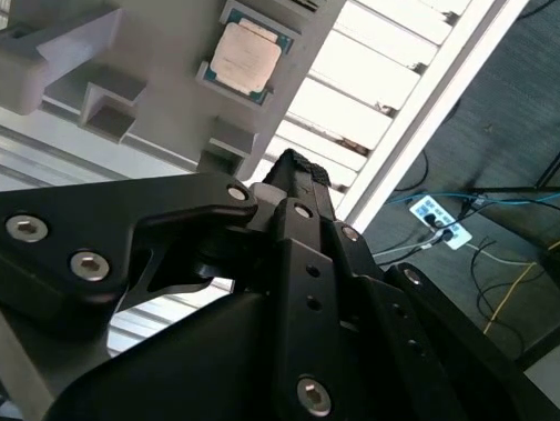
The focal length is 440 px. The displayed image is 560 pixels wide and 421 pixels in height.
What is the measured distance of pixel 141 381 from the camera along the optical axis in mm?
63

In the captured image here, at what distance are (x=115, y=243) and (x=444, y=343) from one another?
0.258 ft

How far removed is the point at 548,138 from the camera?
1.250m

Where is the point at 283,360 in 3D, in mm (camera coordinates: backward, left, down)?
(-69, 0, 23)

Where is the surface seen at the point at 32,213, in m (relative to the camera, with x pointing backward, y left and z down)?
(-0.076, 0.044, 0.001)

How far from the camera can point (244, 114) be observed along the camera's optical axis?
353 millimetres

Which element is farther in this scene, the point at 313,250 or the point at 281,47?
the point at 281,47

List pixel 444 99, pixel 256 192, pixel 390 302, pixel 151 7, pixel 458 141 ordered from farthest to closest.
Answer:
pixel 458 141 → pixel 444 99 → pixel 151 7 → pixel 256 192 → pixel 390 302

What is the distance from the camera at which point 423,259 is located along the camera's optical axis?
1494 mm

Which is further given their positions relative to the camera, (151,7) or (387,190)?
(387,190)

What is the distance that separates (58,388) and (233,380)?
0.026 m

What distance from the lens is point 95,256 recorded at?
0.075 m

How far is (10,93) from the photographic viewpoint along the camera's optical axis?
0.204 m

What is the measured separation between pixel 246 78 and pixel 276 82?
26 millimetres

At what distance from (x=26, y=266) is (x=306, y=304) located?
4.9 centimetres

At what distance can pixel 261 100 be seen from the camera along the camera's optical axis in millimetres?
335

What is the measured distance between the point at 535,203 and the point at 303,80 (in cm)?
123.8

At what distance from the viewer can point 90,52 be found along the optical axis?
0.290 metres

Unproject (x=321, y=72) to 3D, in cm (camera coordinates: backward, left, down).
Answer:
(-33.9, -3.2, -10.7)

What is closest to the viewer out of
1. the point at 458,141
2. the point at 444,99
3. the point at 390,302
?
the point at 390,302

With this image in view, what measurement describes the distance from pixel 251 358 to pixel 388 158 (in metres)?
0.331

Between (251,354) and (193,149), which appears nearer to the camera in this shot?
(251,354)

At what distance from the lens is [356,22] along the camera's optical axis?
32.0cm
